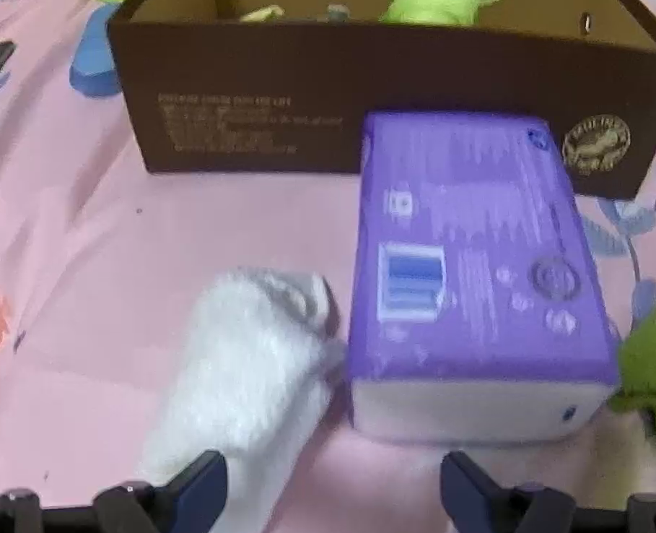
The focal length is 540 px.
Q: Camera-to-spot at (255, 136) range? (in m) Leave out the unit.
A: 0.30
Q: Quick one: depth of the white sock near (250, 371)? (in m) Leave out the unit.
A: 0.18
Q: Which of the brown box near (402, 89) and the spot at (146, 420) is at the front, depth-wise?
A: spot at (146, 420)
Q: Estimate how far the brown box near (402, 89) lies from the white sock near (250, 371) in the physical scene. (in m) Leave out the unit.
A: 0.17
Q: Estimate the distance that separates the spot at (187, 104) and the spot at (96, 288). (in m) Leave out the unit.
A: 0.11
